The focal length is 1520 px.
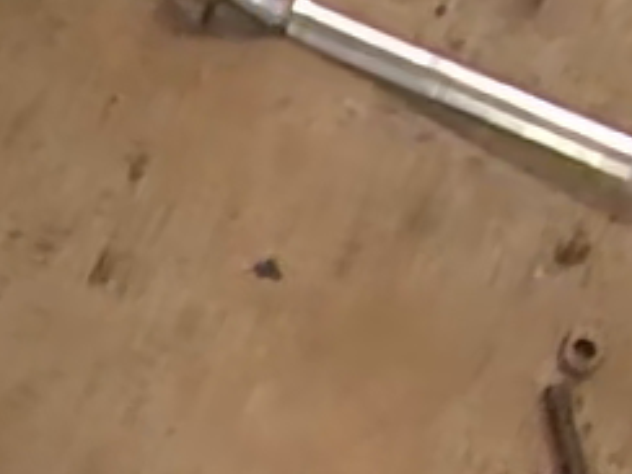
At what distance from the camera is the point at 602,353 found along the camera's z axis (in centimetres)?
62.4

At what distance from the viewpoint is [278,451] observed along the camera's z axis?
61.6cm

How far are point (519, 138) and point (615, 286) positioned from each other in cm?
7.3

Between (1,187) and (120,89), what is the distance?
61mm

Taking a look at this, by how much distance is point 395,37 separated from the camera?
24.72 inches

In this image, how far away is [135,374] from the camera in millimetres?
615

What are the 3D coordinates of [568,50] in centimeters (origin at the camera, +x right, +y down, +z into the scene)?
(10.5, -7.8, 63.3)

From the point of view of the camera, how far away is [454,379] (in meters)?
0.617

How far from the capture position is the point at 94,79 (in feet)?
2.054

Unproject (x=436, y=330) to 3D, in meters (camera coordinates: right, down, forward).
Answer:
(0.049, 0.038, 0.618)

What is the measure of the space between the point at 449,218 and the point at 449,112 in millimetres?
44

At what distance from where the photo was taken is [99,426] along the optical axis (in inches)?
24.11

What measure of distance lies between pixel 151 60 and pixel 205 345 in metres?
0.117

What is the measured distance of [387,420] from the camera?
2.020 feet

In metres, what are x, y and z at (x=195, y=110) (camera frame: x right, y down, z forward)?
(-0.048, -0.051, 0.625)

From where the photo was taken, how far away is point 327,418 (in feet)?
2.023

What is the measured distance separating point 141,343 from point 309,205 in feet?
0.287

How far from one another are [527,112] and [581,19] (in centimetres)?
4.8
